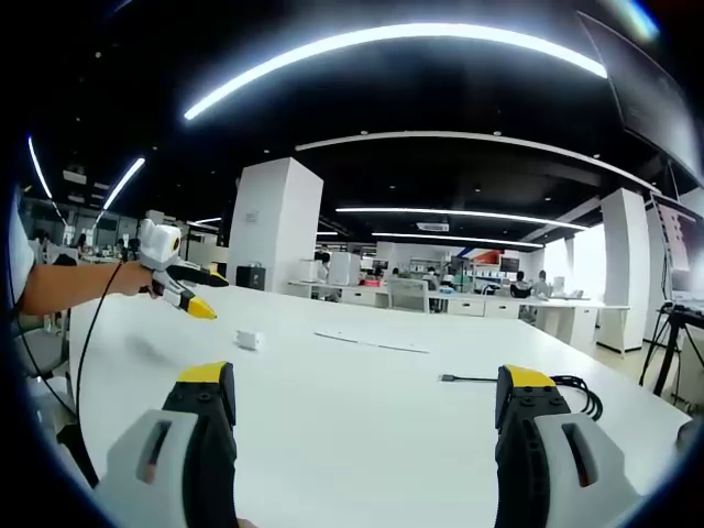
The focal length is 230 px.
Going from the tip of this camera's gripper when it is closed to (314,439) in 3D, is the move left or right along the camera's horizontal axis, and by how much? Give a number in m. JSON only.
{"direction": "left", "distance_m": 0.062}

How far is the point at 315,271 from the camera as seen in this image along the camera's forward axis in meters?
3.007

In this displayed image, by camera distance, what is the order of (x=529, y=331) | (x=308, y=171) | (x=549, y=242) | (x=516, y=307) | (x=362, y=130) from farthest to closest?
(x=549, y=242) > (x=308, y=171) > (x=362, y=130) > (x=516, y=307) > (x=529, y=331)

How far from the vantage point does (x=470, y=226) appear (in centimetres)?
513.1

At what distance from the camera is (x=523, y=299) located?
2364mm

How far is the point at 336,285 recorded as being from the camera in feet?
8.919

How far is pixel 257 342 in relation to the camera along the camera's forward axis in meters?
0.413

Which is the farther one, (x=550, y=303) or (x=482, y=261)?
(x=482, y=261)

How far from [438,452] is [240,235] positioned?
148.29 inches

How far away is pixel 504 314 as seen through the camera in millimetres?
2087

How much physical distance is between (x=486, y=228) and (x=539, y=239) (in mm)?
1570

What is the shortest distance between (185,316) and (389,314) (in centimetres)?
79.8

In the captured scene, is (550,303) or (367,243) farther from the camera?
(367,243)

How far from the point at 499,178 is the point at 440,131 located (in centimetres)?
161.3

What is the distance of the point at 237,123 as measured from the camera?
2313 mm

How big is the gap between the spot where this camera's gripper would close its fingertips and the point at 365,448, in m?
0.129

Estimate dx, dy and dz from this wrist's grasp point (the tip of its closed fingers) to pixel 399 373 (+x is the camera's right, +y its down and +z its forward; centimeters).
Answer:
(4.9, 12.7, 24.7)

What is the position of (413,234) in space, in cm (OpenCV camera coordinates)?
(109.1, -78.0, 520.8)

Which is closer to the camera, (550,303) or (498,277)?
(550,303)

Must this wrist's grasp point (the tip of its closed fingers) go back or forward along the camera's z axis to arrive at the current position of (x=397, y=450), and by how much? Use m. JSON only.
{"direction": "forward", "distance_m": 0.046}

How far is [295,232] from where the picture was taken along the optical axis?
3.393 meters

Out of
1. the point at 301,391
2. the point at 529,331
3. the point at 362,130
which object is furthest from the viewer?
the point at 362,130

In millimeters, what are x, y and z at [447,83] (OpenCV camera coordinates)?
(802, -1826, 1631)

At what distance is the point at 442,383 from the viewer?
0.335 m

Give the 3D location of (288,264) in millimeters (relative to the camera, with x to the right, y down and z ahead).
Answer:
(-1119, -65, 3281)

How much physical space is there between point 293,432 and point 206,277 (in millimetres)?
313

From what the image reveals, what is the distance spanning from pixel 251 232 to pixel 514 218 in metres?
5.263
